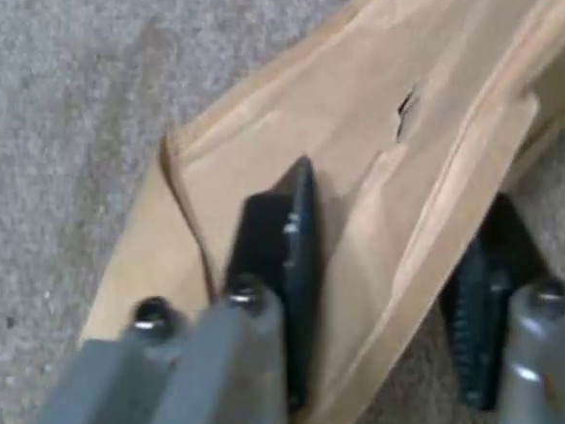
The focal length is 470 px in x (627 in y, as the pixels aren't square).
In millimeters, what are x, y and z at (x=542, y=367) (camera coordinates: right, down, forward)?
(49, 22, 83)

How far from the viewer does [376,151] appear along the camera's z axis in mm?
126

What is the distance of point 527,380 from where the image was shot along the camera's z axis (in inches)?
3.42

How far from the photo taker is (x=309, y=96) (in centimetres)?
15.1

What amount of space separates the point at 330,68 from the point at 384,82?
2.0 cm

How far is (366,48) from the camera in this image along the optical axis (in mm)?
149

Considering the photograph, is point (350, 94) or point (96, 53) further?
point (96, 53)

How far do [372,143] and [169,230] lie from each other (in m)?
0.066

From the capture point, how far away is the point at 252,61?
0.175m

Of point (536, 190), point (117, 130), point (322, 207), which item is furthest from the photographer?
point (117, 130)

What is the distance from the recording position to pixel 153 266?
14.8 cm

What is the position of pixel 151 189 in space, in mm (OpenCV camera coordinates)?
(-42, -6, 159)

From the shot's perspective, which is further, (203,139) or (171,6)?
(171,6)

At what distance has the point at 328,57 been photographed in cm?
15.3

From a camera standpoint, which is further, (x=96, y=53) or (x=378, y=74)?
(x=96, y=53)

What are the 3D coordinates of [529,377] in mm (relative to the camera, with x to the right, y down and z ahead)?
(48, 24, 86)

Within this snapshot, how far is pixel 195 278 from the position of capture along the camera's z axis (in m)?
0.142

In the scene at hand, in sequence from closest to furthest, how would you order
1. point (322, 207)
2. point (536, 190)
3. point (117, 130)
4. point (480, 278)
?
point (480, 278)
point (322, 207)
point (536, 190)
point (117, 130)

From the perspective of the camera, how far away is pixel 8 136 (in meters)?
0.187

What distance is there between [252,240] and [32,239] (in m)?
0.109

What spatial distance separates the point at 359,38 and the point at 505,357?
0.091 m

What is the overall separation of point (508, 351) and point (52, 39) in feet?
0.607
